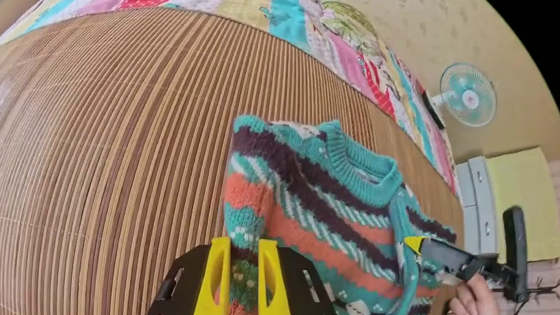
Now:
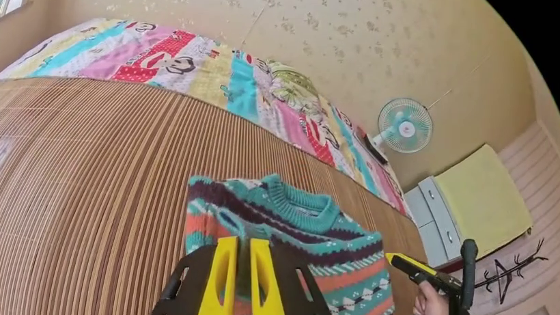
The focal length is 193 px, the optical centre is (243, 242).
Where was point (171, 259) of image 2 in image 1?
[187, 231]
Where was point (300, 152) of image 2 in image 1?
[360, 96]
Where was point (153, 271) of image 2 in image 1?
[160, 253]
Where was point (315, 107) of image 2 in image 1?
[373, 47]
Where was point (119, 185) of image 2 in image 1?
[115, 132]
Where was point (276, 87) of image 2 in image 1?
[328, 18]
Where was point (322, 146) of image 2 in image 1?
[382, 93]
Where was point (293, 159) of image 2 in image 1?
[352, 104]
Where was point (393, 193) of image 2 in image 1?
[447, 165]
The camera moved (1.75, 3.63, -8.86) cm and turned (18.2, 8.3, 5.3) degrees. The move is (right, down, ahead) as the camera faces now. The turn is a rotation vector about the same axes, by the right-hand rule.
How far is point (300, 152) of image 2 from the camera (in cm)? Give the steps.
In image 1: (360, 96)
Lens distortion: too large to triangulate
Estimated depth ≈ 58.4 cm
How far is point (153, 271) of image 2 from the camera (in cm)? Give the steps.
In image 1: (160, 253)
Lens distortion: too large to triangulate
Estimated depth ≈ 24.9 cm
